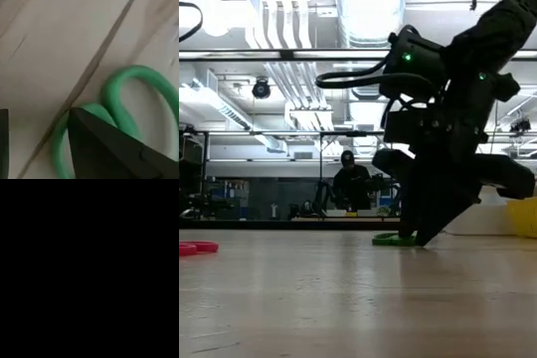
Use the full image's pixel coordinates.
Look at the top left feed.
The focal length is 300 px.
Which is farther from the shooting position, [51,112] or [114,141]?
[51,112]

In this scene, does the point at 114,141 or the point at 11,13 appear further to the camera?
the point at 11,13

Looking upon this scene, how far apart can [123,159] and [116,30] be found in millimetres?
65

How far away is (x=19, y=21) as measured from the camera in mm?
108

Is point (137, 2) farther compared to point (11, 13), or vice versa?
point (137, 2)

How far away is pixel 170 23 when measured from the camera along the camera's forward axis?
13.5 cm

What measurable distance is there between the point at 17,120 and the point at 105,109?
35 millimetres

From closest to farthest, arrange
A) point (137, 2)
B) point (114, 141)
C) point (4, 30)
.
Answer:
point (114, 141)
point (4, 30)
point (137, 2)

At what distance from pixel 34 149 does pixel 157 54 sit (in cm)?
6.3

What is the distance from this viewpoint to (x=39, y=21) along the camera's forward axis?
111 mm

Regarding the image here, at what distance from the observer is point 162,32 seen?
0.134 m

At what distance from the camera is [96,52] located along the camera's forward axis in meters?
0.122

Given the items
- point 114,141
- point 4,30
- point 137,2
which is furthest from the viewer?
point 137,2

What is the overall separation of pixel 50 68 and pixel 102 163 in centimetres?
4.6

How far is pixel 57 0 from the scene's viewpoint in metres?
0.114

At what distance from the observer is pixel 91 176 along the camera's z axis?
0.088 meters

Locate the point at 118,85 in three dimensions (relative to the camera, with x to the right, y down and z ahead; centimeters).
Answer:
(1.0, -0.2, 12.3)

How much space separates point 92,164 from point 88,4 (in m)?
0.063

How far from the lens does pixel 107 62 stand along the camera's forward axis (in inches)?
4.88

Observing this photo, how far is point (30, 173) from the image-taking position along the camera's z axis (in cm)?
11.2

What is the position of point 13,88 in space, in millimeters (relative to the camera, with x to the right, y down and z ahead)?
(-27, 0, 108)

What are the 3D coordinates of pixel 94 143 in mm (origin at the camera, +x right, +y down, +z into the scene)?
(1, 14, 84)

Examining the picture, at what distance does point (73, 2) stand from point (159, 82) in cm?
4.7
